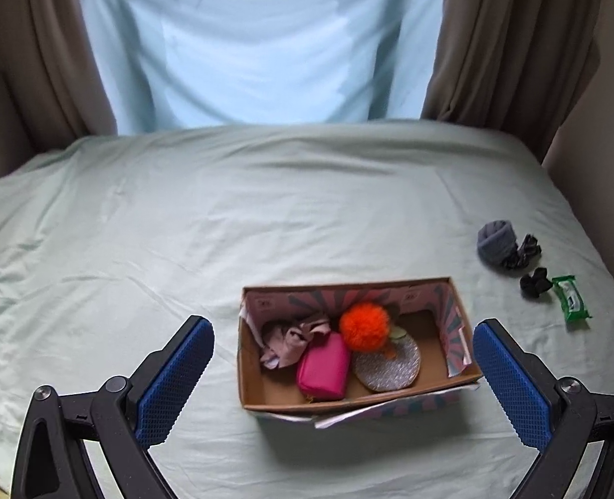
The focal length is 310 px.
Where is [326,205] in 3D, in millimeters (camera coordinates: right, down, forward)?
(40, -91, 633)

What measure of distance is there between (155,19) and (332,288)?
0.961 m

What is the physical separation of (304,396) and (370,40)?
95.8 centimetres

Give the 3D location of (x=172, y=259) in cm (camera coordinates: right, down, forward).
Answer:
(-25.9, 2.0, 55.0)

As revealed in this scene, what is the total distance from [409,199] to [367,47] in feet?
1.810

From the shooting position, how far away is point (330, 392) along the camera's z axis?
378mm

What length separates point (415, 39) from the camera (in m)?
0.771

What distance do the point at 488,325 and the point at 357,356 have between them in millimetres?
364

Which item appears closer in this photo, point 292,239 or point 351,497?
point 351,497

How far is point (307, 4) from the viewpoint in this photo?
2.260 feet

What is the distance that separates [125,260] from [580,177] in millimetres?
1265

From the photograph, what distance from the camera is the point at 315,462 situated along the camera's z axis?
1.133 feet

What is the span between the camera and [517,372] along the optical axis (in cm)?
6.9

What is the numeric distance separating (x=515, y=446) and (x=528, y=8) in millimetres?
1055

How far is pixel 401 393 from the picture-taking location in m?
0.324

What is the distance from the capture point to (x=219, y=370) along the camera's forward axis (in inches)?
16.92

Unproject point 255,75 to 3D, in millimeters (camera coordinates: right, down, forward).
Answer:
(-181, -550, 868)

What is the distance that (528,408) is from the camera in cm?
6.0

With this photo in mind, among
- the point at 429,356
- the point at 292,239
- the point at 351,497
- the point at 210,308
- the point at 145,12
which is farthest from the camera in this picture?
the point at 145,12

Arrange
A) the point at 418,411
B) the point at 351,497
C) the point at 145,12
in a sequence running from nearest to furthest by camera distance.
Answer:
the point at 351,497, the point at 418,411, the point at 145,12

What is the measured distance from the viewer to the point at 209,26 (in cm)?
72.2

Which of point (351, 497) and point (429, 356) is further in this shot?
point (429, 356)

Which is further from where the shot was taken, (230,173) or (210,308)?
(230,173)
